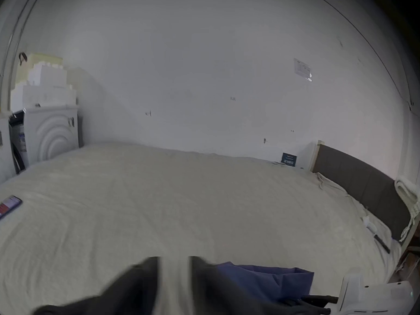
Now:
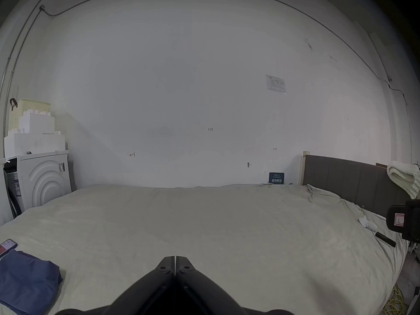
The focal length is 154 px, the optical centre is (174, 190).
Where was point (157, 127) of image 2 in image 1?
[178, 88]
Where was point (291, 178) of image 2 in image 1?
[303, 163]
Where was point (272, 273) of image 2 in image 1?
[295, 244]
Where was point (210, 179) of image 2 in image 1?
[225, 148]
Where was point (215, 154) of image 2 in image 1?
[233, 124]
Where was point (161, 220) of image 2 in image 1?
[184, 180]
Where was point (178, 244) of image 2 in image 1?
[207, 205]
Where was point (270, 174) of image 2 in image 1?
[284, 154]
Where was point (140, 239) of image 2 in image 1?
[166, 197]
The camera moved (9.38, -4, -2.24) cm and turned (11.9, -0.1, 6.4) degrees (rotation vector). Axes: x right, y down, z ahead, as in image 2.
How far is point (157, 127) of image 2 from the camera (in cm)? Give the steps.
Same point in image 1: (178, 88)
Lens distortion: too large to triangulate
Depth ≈ 116.8 cm
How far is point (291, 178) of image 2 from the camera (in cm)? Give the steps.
Same point in image 1: (303, 163)
Lens distortion: too large to triangulate
Depth ≈ 120.6 cm
